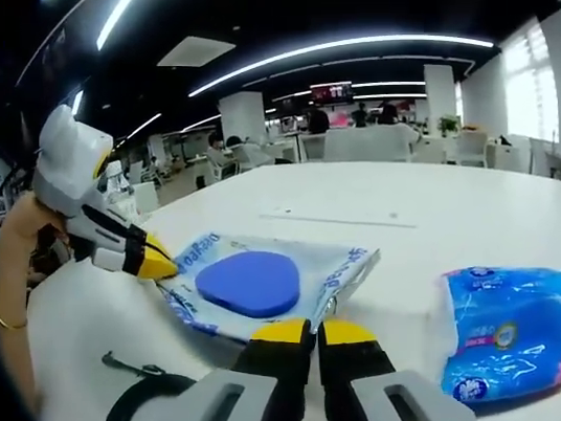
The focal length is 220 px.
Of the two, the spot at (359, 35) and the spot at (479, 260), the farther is the spot at (359, 35).
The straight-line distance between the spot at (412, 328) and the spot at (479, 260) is 14cm.
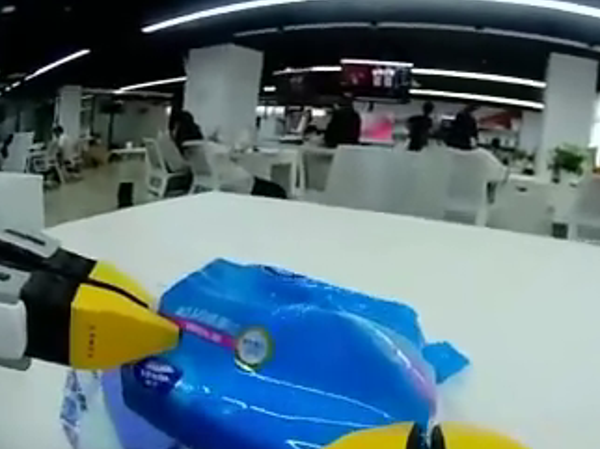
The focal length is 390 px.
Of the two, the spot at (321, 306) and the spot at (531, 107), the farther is the spot at (531, 107).
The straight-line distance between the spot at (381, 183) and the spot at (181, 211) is 77cm.
